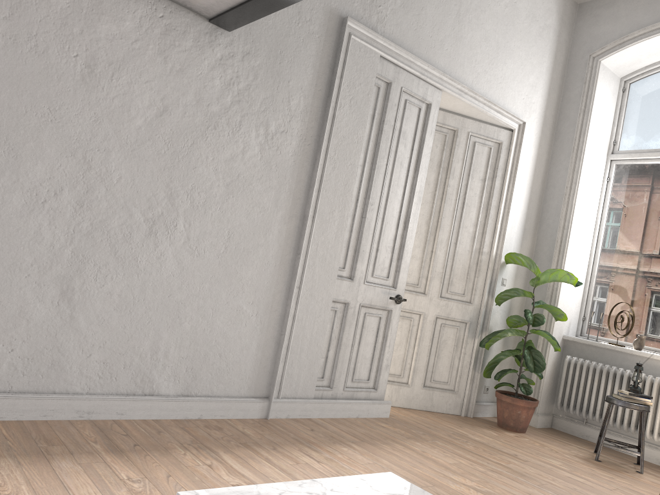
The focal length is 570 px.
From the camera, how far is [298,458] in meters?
3.28

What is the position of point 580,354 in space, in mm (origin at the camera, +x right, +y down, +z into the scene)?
(2495, 1020, 5695)

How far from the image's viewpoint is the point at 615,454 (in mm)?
5100

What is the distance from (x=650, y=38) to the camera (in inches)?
214

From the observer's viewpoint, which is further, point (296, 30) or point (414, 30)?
point (414, 30)

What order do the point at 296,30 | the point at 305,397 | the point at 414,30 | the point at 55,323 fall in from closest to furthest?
the point at 55,323, the point at 296,30, the point at 305,397, the point at 414,30

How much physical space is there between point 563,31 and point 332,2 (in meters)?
3.13

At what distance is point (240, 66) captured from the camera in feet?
12.0

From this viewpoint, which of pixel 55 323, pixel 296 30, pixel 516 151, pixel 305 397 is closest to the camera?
pixel 55 323

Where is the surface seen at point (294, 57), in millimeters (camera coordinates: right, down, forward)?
(-245, -1335, 3919)

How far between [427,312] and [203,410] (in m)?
2.45

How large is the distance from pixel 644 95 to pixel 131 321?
5488mm

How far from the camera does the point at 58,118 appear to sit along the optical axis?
119 inches

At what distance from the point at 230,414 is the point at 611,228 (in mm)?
4360

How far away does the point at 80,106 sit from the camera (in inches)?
122

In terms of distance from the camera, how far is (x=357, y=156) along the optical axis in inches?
171

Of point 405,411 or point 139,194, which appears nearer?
point 139,194

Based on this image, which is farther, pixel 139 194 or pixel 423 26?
pixel 423 26

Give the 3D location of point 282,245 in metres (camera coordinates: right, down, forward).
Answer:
(-0.33, -0.05, 4.00)

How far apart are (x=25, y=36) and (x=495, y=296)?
176 inches

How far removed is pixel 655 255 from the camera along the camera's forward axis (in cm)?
555

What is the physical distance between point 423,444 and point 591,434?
2.27 m

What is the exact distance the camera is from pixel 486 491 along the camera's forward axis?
3348mm
